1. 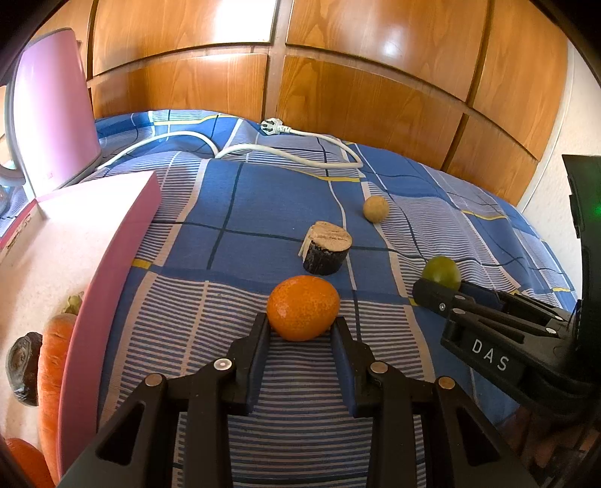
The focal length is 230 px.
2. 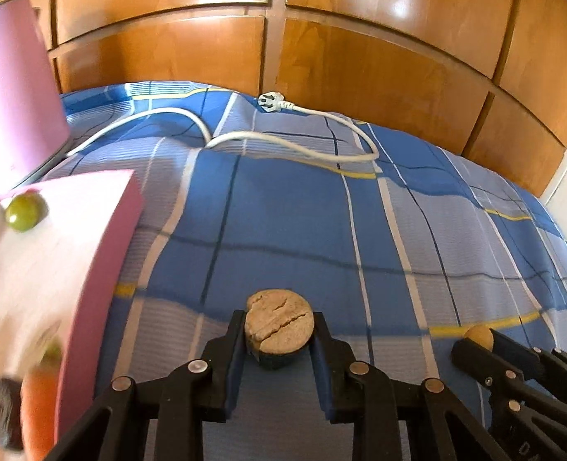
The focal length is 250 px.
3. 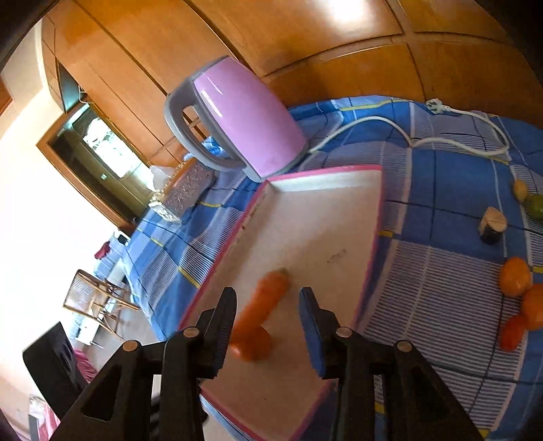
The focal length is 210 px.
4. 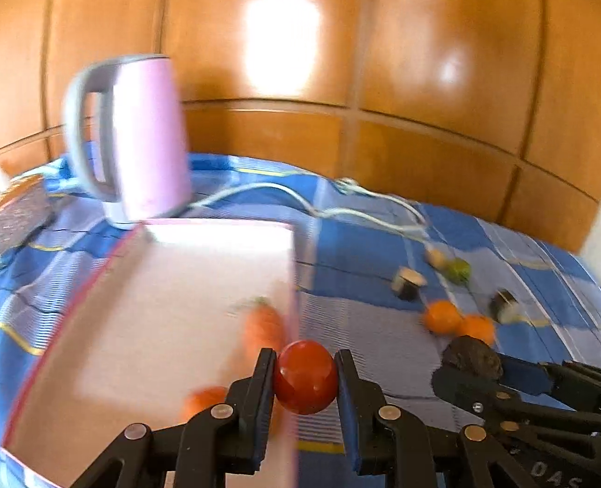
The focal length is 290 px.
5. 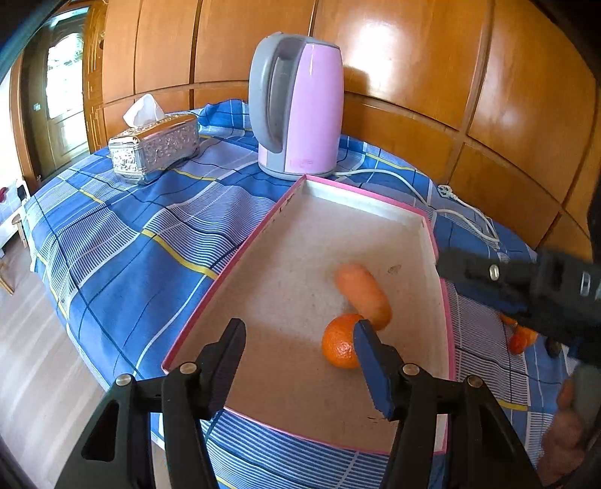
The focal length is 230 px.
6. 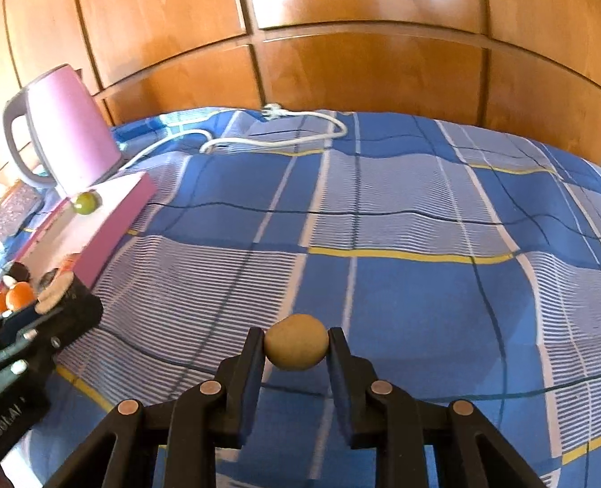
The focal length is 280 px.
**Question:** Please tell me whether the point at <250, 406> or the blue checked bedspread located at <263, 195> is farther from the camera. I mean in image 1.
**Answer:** The blue checked bedspread located at <263, 195>.

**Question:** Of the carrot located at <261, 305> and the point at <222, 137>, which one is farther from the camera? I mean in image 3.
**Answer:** The point at <222, 137>.

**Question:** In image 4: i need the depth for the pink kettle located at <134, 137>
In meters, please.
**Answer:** 0.298 m.

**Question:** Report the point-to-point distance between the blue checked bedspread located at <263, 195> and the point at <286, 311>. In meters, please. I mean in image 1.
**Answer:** 0.125 m.

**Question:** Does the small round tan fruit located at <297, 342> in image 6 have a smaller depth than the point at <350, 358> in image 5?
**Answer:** Yes.

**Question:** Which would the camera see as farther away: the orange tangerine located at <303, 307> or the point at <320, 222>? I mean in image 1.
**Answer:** The point at <320, 222>.

